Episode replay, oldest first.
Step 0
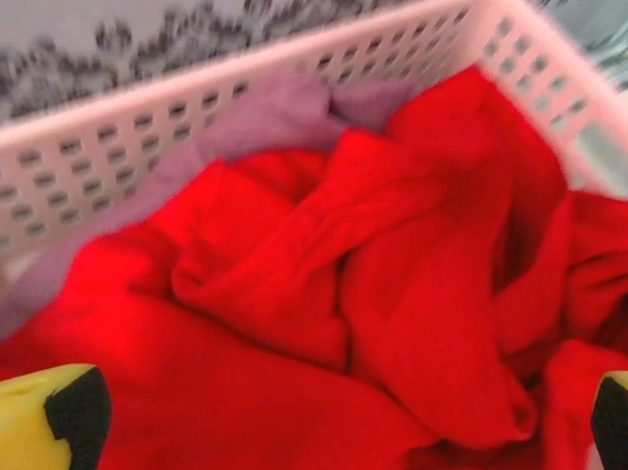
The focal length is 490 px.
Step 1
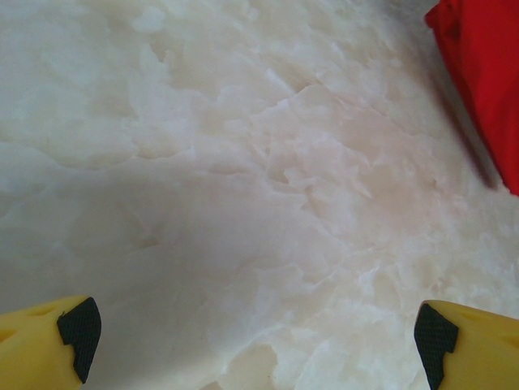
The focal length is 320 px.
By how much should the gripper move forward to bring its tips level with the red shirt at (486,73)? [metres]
0.218 m.
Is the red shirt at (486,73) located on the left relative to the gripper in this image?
No.
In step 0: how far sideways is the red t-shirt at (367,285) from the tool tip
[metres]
Right 0.006 m.
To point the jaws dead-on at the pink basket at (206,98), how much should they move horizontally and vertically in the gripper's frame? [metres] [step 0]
Left 0.063 m; up 0.023 m.
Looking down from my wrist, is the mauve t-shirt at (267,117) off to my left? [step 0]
Yes.
